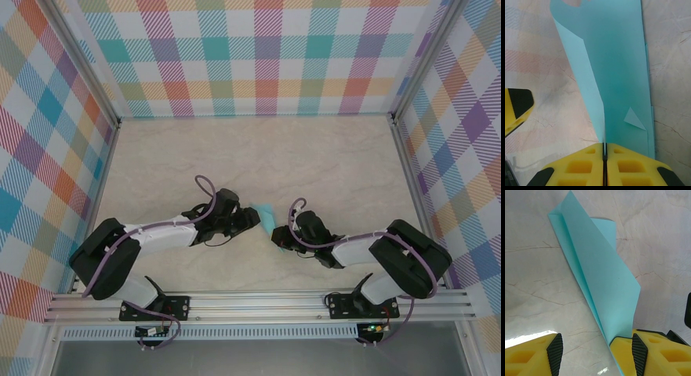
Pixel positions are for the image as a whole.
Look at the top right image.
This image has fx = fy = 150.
Question: Up or down from the gripper's aim in the wrist cam: how far to the paper plane at x=616, y=66?
Answer: 42 mm up.

Question: how much further does the gripper need to advance to be level with the paper plane at x=616, y=66
Answer: About 38 mm.

Question: Where is the paper plane at x=616, y=66 left-right relative to the gripper fingers, and how far?
Answer: 8 mm right.

